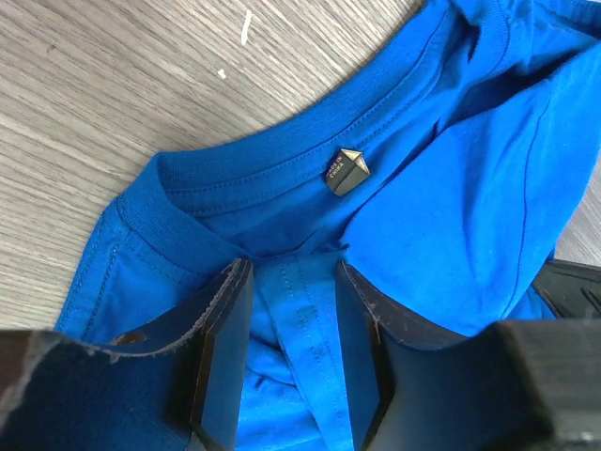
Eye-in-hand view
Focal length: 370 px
Operator: i need the depth for pixel (348, 72)
[centimeters]
Robot: 14.9 centimeters
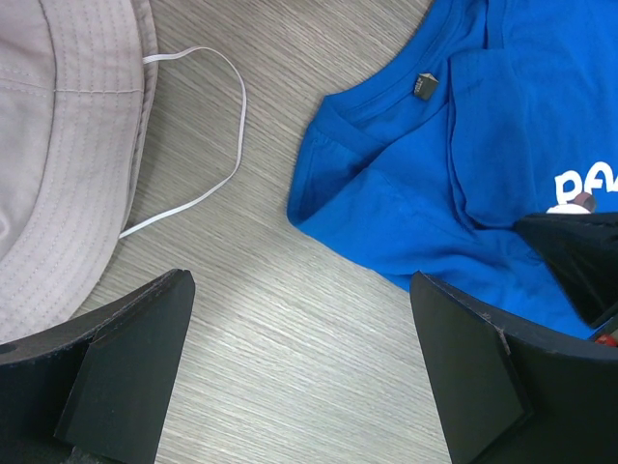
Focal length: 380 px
Operator: i need the depth for pixel (475, 338)
[centimeters]
Robot: 9.3 centimeters
